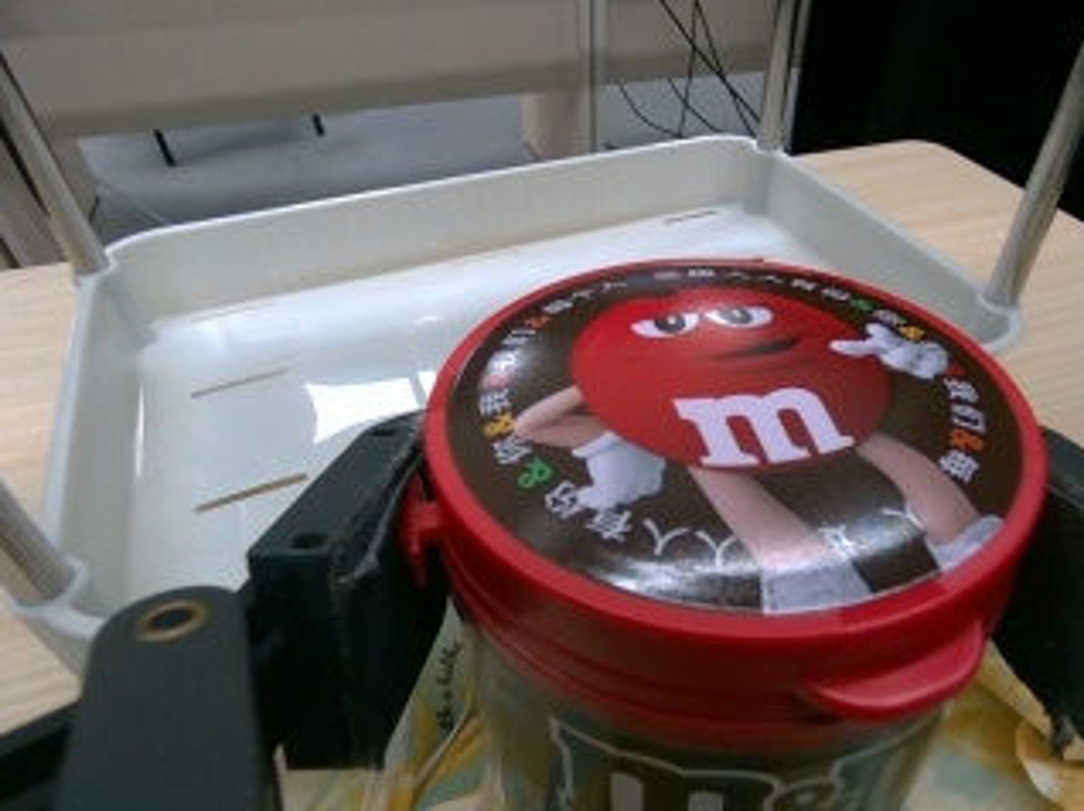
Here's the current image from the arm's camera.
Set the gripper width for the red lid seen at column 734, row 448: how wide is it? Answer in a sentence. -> The real width of the red lid seen at column 734, row 448 is roughly 58 millimeters.
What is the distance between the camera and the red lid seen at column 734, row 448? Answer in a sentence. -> The red lid seen at column 734, row 448 lies at roughly 74 millimeters from the camera.
